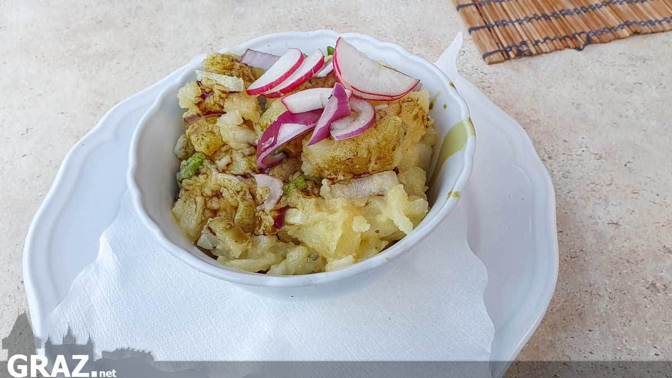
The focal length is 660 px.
How distant is the potato chunk seen at <357, 152> from the red onion slice seen at <281, 134>? Report lengths in millimeters.
30 mm
Give me the direct distance from the sliced radish seen at <369, 74> to the spot at pixel <347, 60>. Report lengths in millimeters.
11 mm
Is the separation between the white paper napkin seen at <271, 325> and the camera under 500 mm?
Yep
Is the white bowl further back in the scene than the potato chunk seen at <357, 152>?
Yep
Give me the depth of the red onion slice seen at <281, 134>. Report lengths in millimeters.
253 mm
Depth-wise, which is further back, the spot at pixel <326, 169> or the spot at pixel <670, 158>?
The spot at pixel <670, 158>
